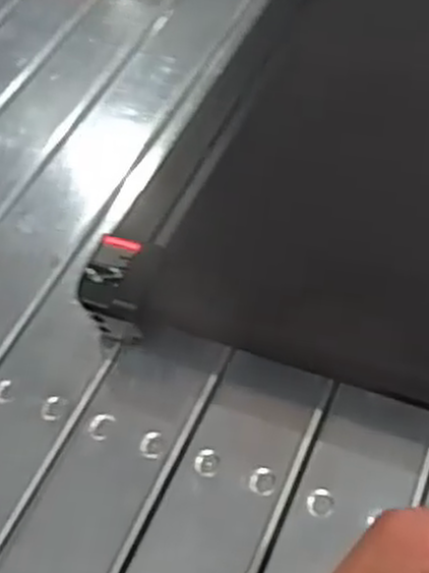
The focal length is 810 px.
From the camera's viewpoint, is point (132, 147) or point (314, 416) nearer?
point (314, 416)

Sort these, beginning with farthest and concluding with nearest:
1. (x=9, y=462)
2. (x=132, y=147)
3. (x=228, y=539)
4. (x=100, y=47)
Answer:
(x=100, y=47)
(x=132, y=147)
(x=9, y=462)
(x=228, y=539)

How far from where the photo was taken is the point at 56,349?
785 mm

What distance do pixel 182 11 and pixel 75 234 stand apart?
43.1 cm

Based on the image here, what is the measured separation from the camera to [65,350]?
0.78 m

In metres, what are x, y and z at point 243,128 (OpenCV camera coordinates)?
(0.030, -0.162, 0.822)

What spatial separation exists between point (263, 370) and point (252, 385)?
18 mm

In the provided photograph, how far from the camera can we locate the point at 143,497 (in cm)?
68.2

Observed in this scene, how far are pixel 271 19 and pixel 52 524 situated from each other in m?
0.59

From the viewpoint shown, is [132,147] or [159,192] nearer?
[159,192]

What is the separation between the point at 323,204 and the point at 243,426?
233 mm

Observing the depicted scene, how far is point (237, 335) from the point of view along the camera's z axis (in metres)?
0.75

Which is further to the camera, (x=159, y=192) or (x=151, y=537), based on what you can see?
(x=159, y=192)

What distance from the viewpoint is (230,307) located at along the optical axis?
755 mm

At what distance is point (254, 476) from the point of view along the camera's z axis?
2.200ft

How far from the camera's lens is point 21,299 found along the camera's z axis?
0.83m

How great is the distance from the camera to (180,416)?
72.0 centimetres

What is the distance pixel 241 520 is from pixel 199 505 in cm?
3.7

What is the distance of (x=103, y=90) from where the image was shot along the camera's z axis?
3.443ft

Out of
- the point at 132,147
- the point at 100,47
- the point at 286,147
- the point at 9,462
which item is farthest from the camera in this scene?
the point at 100,47

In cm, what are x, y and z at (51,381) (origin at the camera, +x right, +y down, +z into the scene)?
(-14.6, 8.5, 76.5)

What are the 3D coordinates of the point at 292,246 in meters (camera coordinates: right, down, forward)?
(0.075, -0.038, 0.771)

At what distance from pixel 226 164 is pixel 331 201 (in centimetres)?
11.3
